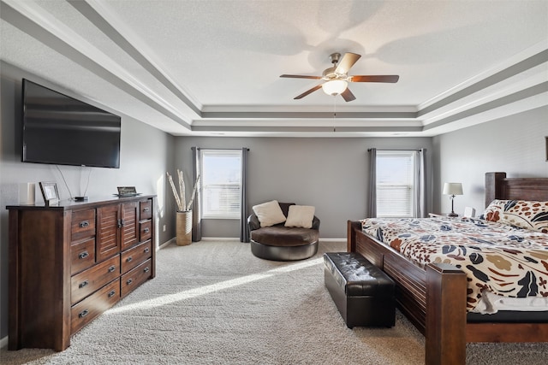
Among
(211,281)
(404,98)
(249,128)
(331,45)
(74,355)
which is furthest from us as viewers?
(249,128)

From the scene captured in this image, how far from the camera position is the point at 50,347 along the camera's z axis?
1.94 m

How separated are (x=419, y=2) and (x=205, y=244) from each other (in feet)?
16.1

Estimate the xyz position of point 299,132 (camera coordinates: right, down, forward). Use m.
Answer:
(0.52, -1.02, 4.86)

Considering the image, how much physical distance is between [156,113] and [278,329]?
3.29 meters

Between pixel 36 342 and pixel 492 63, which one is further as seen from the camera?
pixel 492 63

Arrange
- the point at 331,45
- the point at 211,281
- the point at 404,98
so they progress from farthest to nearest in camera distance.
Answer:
the point at 404,98
the point at 211,281
the point at 331,45

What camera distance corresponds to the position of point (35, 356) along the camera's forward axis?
1.86m

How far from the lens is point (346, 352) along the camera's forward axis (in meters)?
1.91

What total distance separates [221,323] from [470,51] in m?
3.79

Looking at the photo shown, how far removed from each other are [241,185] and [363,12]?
390 centimetres

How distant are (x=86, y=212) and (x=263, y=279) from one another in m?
2.20

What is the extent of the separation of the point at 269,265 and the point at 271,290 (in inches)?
34.3

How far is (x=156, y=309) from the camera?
2527mm

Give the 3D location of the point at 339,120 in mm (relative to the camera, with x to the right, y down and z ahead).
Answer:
(1279, -1221, 4641)

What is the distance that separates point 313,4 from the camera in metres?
1.85

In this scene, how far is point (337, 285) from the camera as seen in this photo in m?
2.45

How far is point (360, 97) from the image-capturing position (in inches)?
158

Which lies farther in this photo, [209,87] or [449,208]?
[449,208]

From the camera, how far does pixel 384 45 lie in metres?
2.43

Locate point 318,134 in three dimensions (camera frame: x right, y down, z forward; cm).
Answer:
(92, -100, 497)

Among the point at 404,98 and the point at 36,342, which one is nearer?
the point at 36,342

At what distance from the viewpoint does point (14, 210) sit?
1.89m
